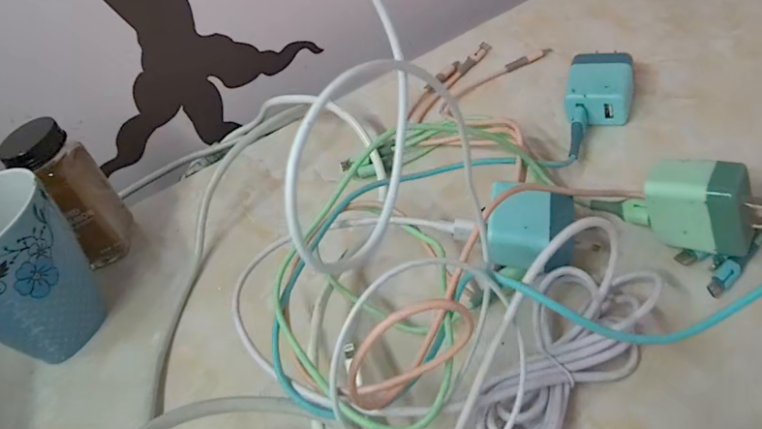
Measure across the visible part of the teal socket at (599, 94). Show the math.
Real span ~ 4.7 cm
Edges: (599, 53), (599, 124)
Apparent span = 124 - 53 = 71 px
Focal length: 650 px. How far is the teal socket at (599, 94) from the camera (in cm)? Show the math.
Depth = focal length * real span / apparent span = 650 * 4.7 / 71 = 43.0 cm
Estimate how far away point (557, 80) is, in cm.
49.4
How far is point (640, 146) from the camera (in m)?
0.419
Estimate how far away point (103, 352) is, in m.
0.426
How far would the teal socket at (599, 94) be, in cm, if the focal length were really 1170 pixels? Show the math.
Depth = focal length * real span / apparent span = 1170 * 4.7 / 71 = 77.5 cm
